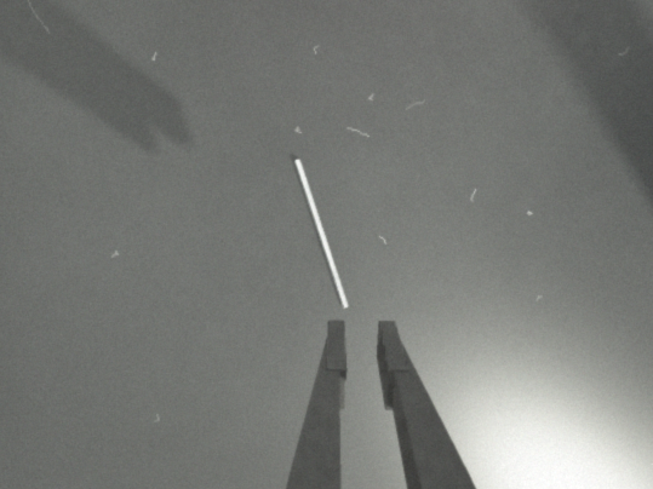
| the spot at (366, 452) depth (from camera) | 8.7 inches. |
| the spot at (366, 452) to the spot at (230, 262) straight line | 5.5 inches. |
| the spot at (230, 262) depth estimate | 8.1 inches. |
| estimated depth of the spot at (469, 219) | 8.6 inches. |
